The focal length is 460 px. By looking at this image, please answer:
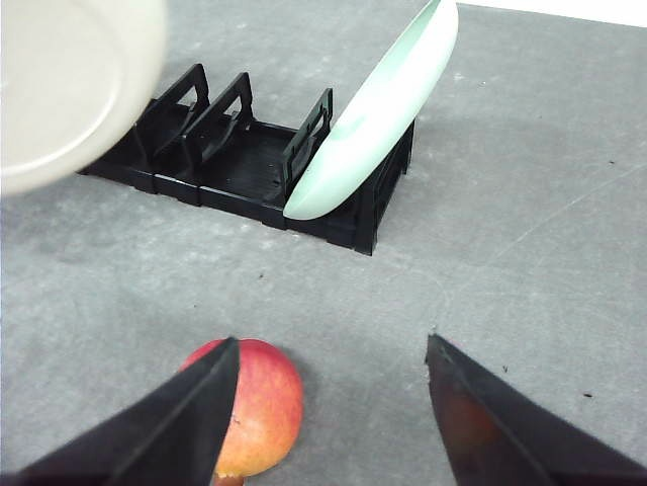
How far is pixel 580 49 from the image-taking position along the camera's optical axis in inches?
22.38

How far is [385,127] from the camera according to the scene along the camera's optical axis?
268 mm

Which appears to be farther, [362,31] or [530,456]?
[362,31]

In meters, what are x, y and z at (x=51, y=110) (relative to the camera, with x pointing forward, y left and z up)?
(0.283, 0.174, 0.081)

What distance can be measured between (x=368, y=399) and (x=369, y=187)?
145 millimetres

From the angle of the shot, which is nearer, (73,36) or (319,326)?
(73,36)

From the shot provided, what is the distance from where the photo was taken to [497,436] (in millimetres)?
82

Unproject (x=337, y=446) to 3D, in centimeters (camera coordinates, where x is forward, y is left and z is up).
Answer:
(29.1, -0.3, -12.9)

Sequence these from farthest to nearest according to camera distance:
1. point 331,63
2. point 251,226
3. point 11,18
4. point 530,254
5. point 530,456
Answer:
point 331,63 > point 251,226 > point 530,254 > point 11,18 > point 530,456

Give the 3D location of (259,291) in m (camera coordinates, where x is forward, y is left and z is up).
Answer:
(0.366, 0.059, -0.040)

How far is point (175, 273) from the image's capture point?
0.379 meters

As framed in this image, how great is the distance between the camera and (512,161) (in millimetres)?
447

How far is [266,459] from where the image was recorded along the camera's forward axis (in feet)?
0.803

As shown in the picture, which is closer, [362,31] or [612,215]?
[612,215]

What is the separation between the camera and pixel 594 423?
0.292 metres

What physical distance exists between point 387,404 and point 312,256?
0.136 m

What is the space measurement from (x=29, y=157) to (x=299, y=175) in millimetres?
199

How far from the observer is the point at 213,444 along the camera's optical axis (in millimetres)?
103

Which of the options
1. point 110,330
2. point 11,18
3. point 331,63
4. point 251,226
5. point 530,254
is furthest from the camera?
point 331,63

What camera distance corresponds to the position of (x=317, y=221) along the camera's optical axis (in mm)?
382

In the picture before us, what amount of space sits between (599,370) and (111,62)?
0.379 metres

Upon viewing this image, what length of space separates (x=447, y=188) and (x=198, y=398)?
1.213ft

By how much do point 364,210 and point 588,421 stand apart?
203mm
